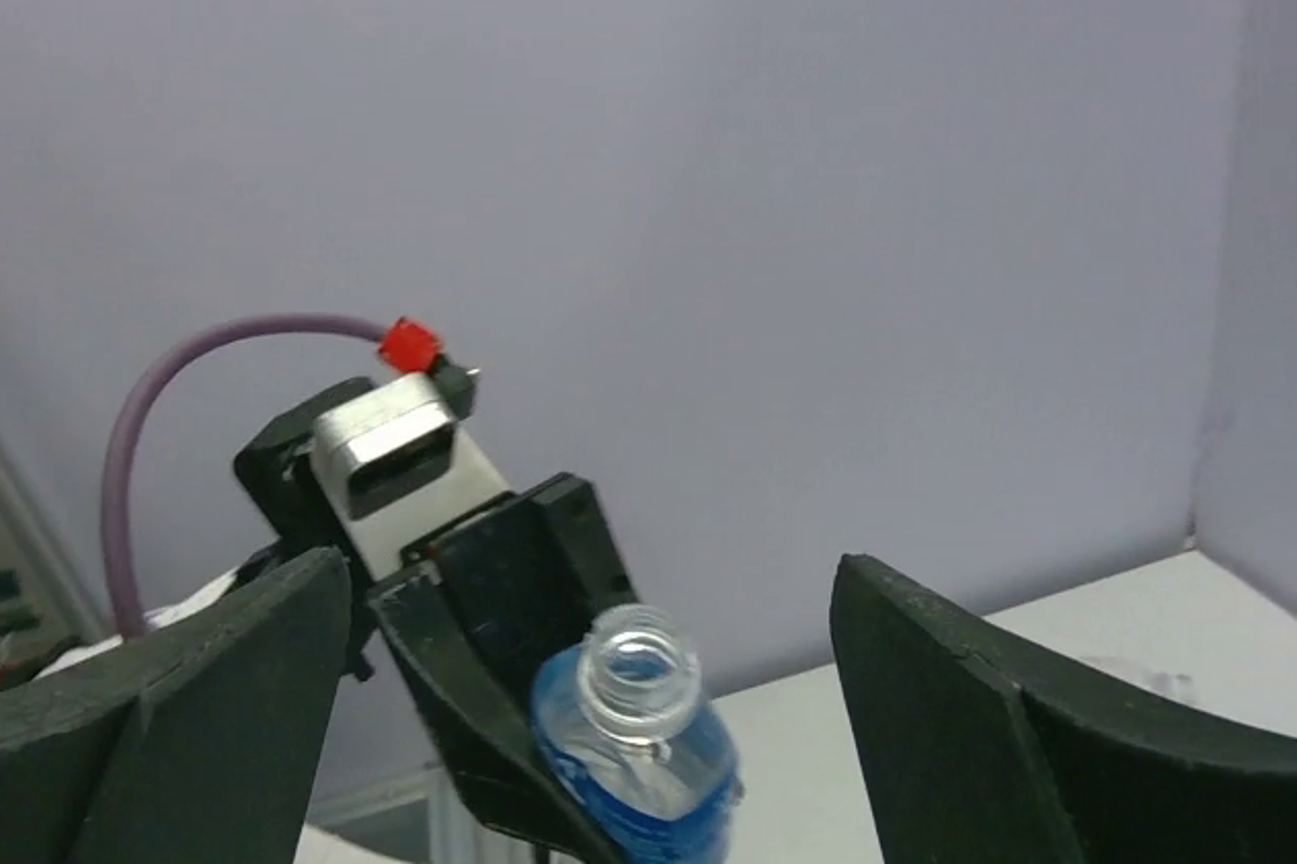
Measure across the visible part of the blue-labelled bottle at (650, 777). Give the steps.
Physical size ≈ 5.0 cm
Endpoints: (565, 785), (735, 770)
Size in pixels = sqrt((735 - 565)^2 + (785 - 770)^2) = 171 px
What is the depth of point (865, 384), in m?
0.781
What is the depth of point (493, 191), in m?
0.648
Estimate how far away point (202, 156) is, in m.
0.602
